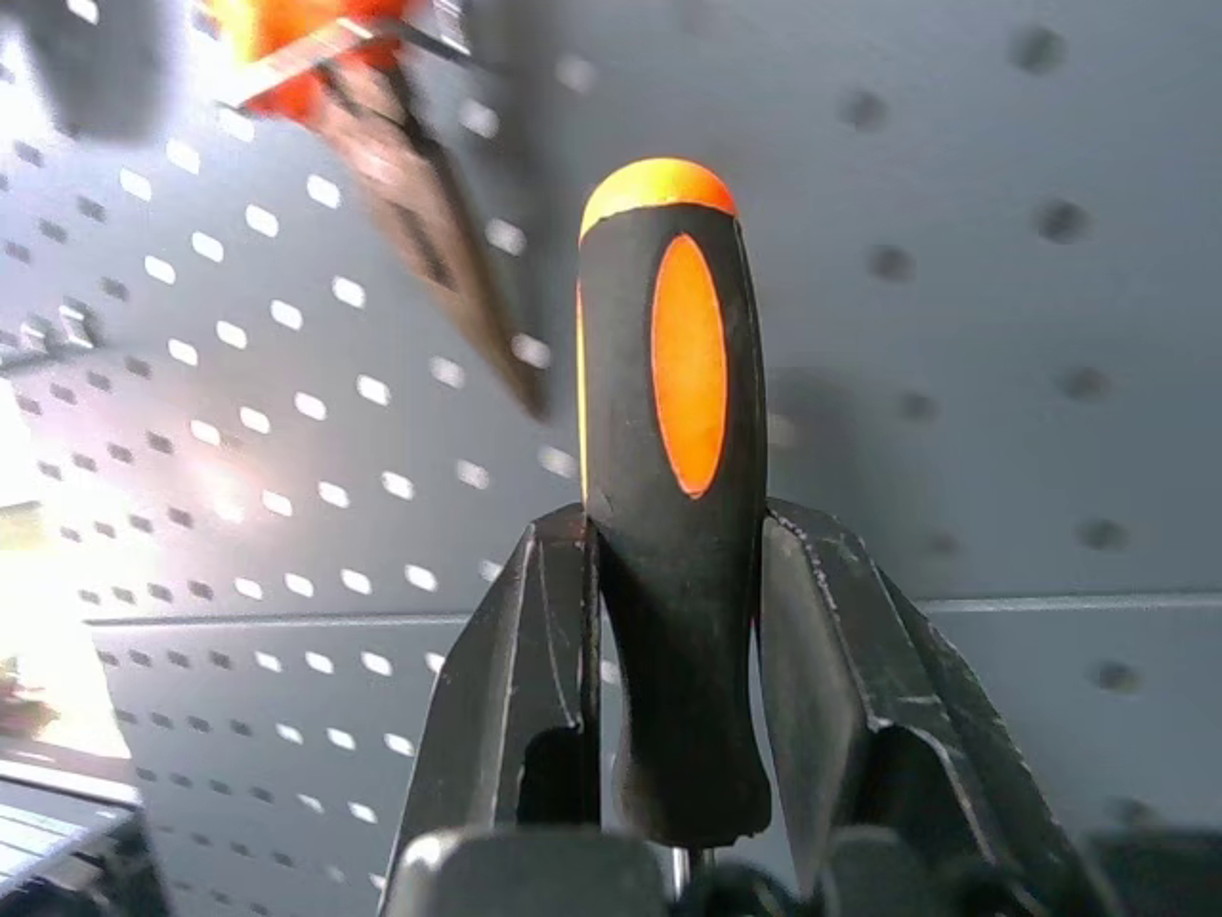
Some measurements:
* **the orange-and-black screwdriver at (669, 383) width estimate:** 0.8 in
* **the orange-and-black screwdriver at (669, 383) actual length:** 3.2 in
